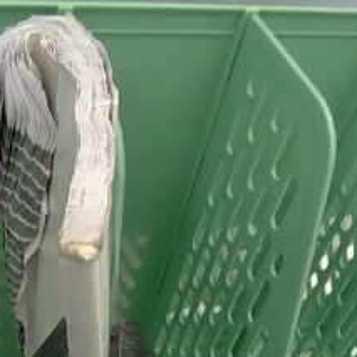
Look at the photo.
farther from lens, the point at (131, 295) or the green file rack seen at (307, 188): the point at (131, 295)
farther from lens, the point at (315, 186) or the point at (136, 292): the point at (136, 292)
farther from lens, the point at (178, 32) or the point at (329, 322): the point at (329, 322)
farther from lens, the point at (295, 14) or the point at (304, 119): the point at (295, 14)
